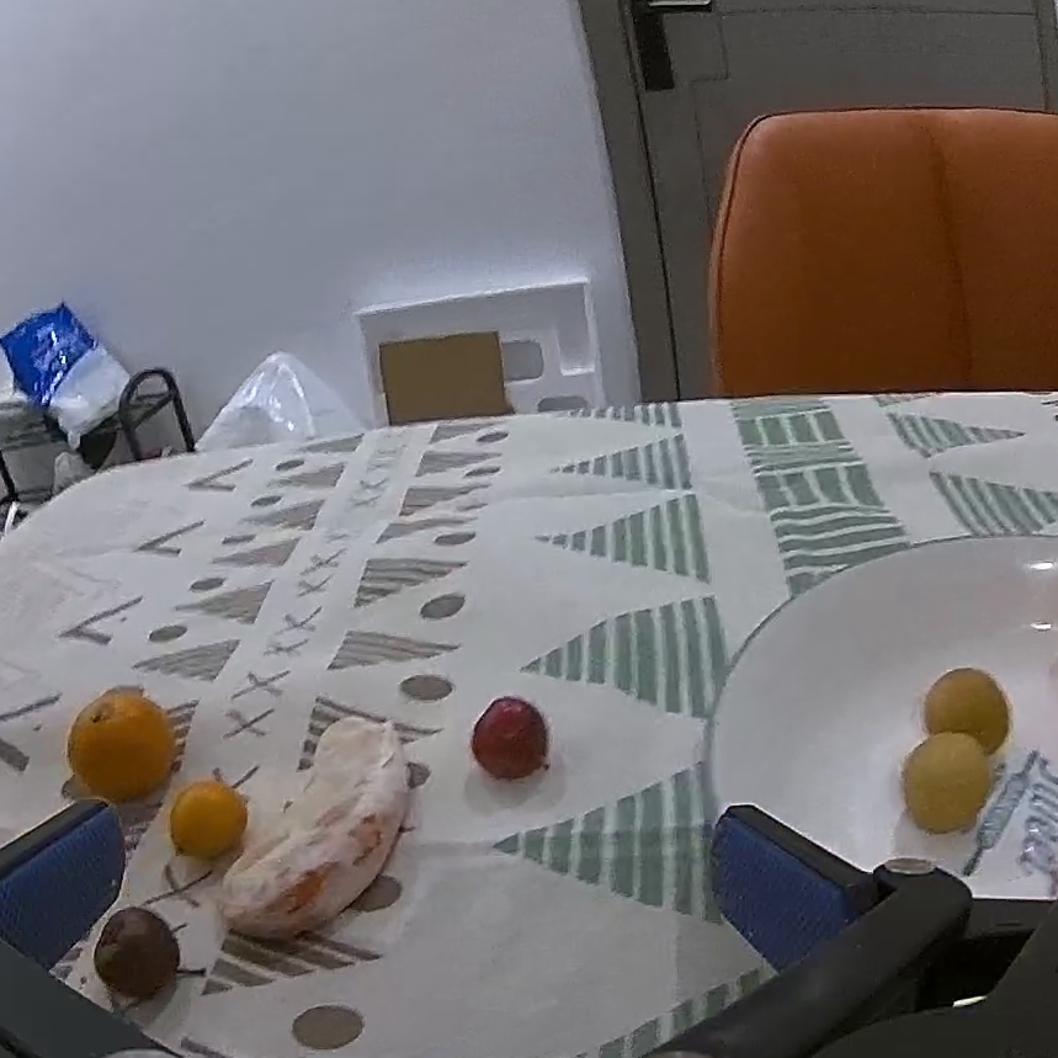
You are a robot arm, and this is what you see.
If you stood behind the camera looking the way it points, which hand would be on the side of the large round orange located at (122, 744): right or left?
Left.
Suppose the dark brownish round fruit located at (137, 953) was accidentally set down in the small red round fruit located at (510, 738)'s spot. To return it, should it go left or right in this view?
Left.
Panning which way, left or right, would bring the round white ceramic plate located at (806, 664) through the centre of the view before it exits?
Right.
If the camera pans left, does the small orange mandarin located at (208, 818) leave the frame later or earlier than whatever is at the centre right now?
Later.
